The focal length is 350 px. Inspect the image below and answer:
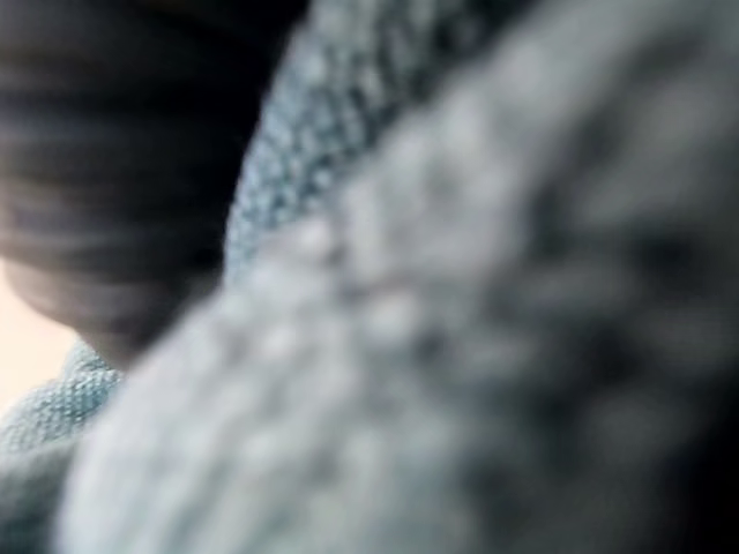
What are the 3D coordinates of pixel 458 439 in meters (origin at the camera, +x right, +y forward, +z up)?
(0.011, 0.040, -0.017)

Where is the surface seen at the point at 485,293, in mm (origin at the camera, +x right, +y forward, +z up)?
(16, 44, 0)

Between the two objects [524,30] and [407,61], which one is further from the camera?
[407,61]

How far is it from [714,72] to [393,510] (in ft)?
0.200

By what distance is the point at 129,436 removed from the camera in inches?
2.64

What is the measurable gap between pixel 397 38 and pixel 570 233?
0.155 feet

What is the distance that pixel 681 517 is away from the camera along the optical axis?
0.034 m

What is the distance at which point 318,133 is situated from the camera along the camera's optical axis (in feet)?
0.229

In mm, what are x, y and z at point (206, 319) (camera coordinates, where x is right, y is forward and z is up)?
(-34, 76, -6)

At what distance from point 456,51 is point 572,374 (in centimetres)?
5.2

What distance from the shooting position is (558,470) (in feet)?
0.122

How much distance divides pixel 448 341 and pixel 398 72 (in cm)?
5.0

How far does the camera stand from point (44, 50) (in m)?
0.093

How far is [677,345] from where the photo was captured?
3.7 centimetres

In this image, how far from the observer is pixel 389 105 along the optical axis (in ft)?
0.211

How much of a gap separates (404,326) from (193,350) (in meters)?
0.049

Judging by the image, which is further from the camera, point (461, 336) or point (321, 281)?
point (321, 281)

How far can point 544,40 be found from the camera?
32mm

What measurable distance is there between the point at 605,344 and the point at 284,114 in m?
0.070

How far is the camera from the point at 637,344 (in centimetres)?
3.8
